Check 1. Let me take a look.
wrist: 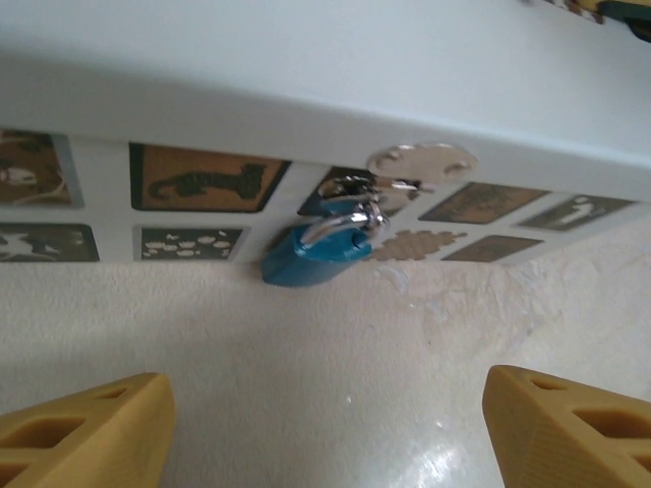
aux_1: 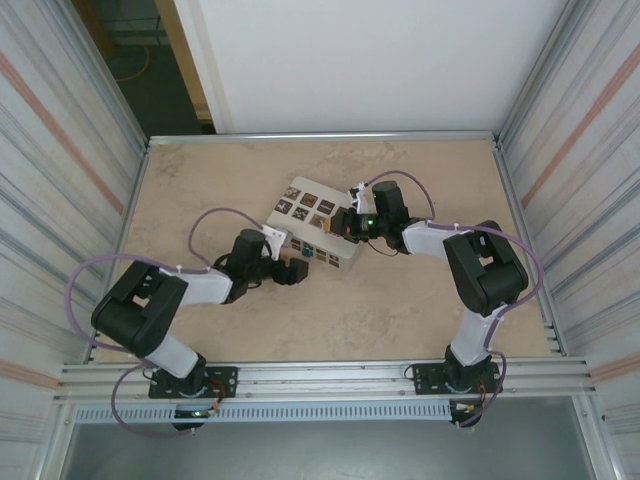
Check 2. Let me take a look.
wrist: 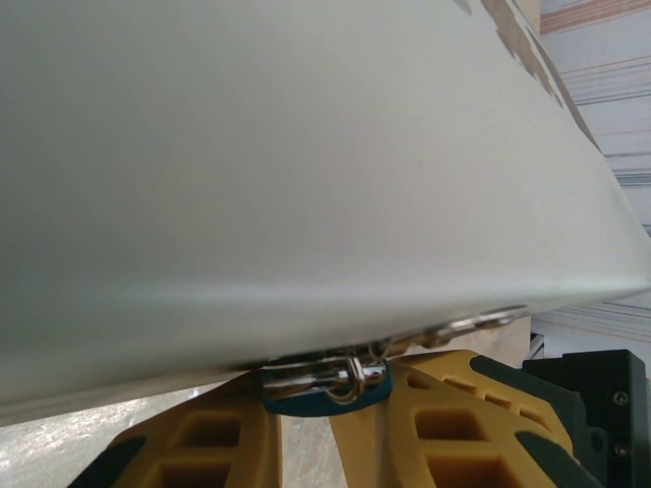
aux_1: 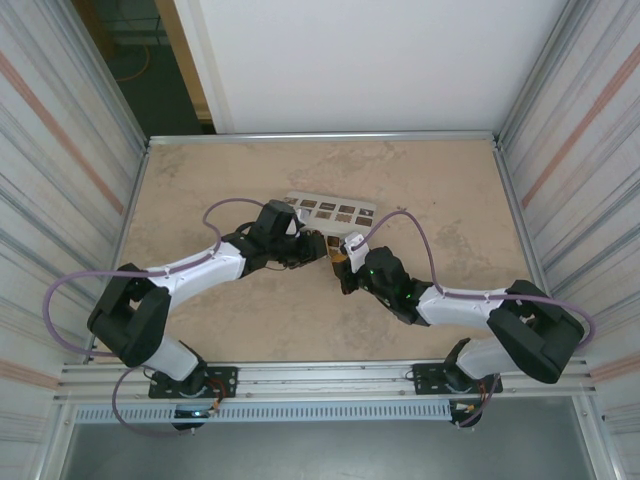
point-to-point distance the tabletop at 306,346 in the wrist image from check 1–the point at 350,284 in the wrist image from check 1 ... 3 cm.
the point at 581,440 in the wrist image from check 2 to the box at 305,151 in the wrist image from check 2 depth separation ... 6 cm.
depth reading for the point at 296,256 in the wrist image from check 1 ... 10 cm.
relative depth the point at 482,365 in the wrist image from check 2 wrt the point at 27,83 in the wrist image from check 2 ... 8 cm.
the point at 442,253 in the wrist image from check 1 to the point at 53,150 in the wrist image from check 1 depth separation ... 9 cm.
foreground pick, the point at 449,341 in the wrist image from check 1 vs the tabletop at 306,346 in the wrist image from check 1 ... The tabletop at 306,346 in the wrist image from check 1.
